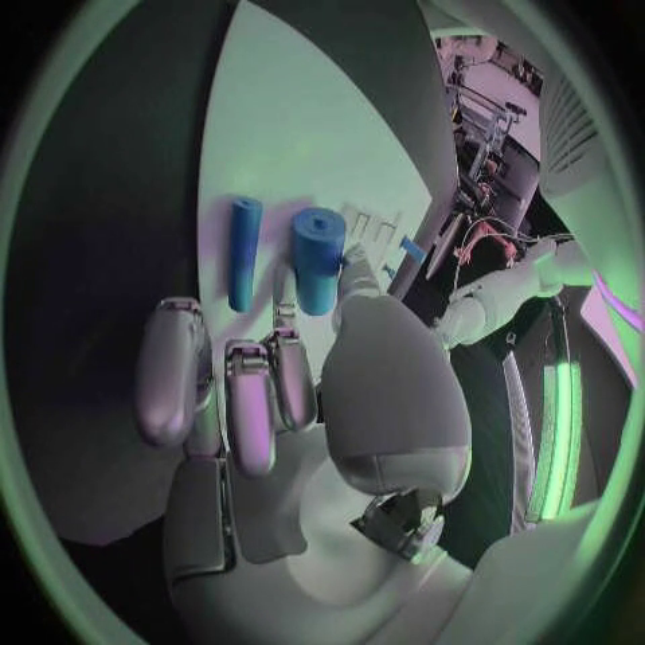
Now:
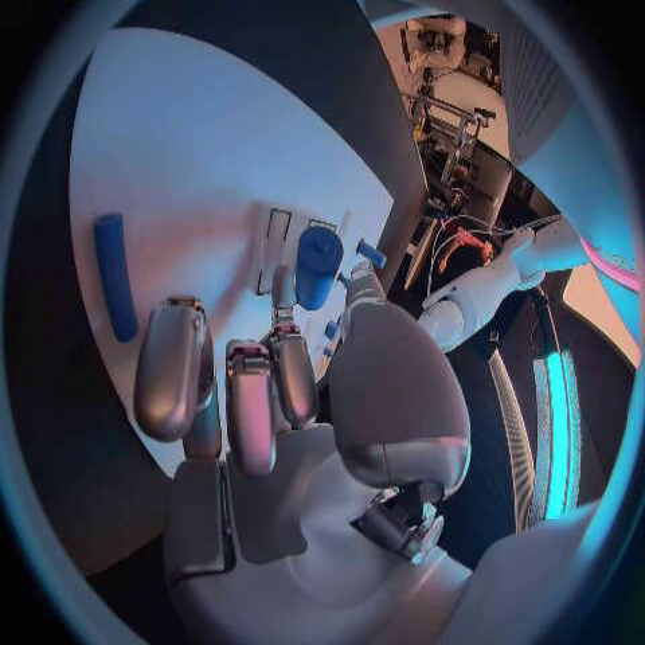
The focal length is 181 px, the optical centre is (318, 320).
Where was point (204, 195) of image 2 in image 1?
[312, 193]
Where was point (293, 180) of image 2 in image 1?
[369, 186]
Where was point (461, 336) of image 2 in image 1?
[482, 333]
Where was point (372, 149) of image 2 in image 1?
[423, 157]
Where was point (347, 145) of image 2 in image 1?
[407, 155]
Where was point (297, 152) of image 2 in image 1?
[375, 162]
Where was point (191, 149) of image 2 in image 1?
[308, 152]
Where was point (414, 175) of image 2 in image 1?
[450, 173]
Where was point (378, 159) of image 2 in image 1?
[425, 164]
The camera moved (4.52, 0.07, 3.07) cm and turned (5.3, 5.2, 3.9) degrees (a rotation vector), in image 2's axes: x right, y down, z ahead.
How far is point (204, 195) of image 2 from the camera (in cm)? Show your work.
Match in image 1: (312, 193)
Lens distortion: too large to triangulate
Estimated depth: about 8.0 cm
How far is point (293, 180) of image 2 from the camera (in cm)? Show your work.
Match in image 1: (369, 186)
Lens distortion: too large to triangulate
Estimated depth: about 12.3 cm
